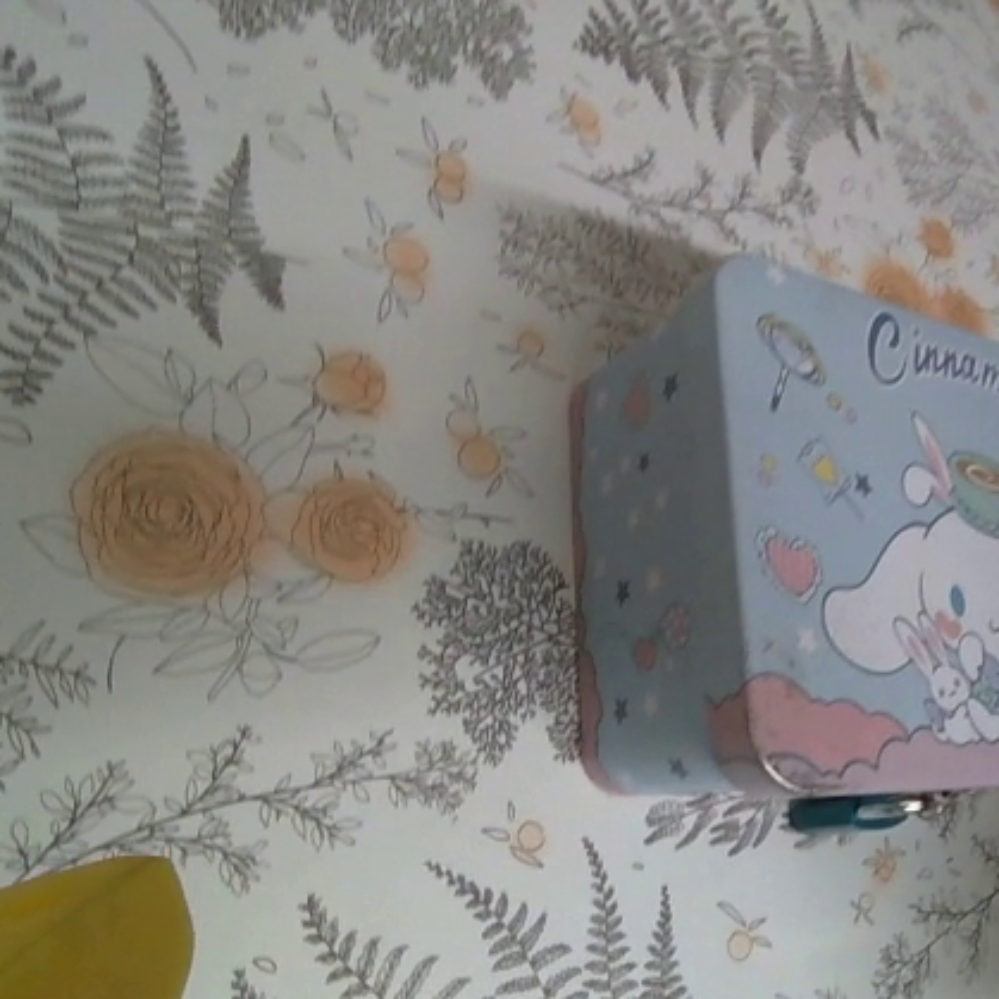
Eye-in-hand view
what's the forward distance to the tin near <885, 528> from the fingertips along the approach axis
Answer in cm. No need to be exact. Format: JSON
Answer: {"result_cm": 14}
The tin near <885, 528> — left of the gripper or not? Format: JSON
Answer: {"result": false}
